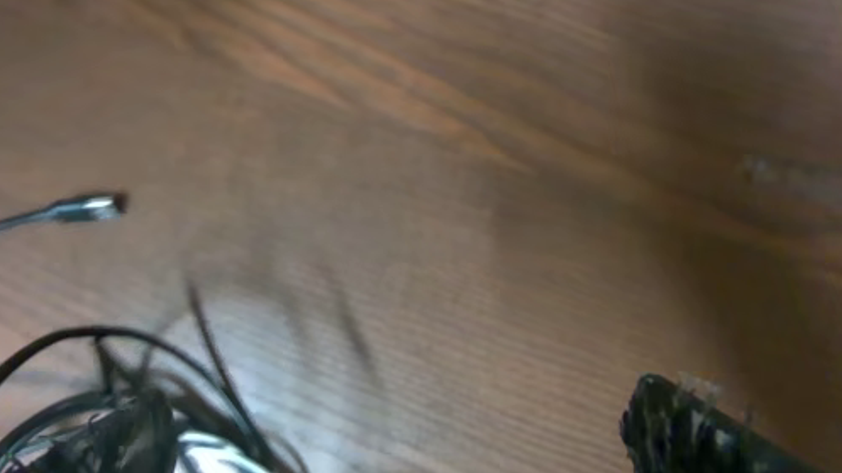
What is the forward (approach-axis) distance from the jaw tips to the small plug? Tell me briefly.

About 20.1 cm, forward only.

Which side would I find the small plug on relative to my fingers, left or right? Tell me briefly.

Pretty sure it's left.

